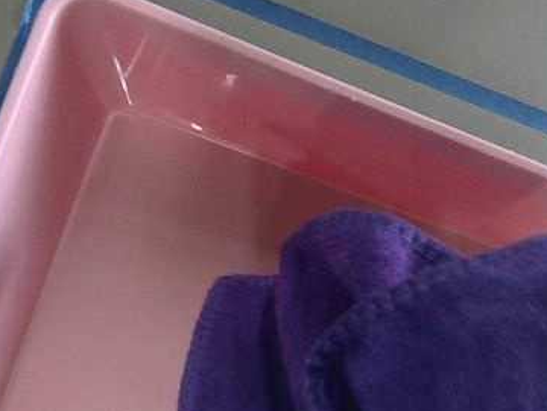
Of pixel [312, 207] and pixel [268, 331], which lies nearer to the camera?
Pixel [268, 331].

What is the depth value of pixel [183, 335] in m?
0.306 metres.

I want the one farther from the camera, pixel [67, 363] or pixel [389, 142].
Pixel [67, 363].

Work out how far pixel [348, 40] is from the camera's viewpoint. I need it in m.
0.335 metres.

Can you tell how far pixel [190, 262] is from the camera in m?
0.310 metres.

